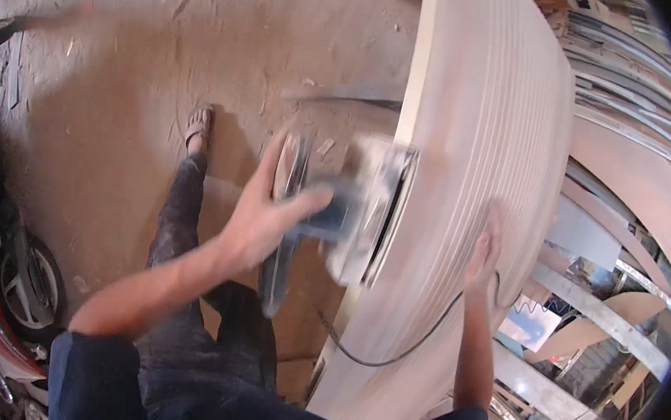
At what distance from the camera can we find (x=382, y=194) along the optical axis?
0.275 m

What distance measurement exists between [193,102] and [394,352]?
97.8cm

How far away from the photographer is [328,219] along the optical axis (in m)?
0.273

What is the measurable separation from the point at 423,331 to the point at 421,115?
0.410m

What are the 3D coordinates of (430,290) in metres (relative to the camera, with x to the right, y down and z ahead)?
(0.169, 0.141, 0.412)

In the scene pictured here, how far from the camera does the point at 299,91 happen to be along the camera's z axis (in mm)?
907

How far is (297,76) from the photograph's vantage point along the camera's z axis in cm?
88.5

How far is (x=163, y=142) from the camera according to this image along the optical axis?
2.515 feet

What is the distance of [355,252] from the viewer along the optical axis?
0.293 metres

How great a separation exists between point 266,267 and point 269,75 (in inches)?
32.19

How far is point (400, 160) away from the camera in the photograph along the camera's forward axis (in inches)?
10.47

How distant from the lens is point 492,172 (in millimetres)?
379

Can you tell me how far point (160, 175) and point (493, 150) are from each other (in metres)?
1.041

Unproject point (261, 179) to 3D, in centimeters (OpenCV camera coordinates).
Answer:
(-7.7, -3.2, 25.6)

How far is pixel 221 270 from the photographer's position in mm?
231

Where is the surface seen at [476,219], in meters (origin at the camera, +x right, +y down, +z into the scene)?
(0.247, 0.018, 0.400)

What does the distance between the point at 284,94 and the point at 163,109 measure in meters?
0.466

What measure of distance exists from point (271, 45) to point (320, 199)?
0.864 m
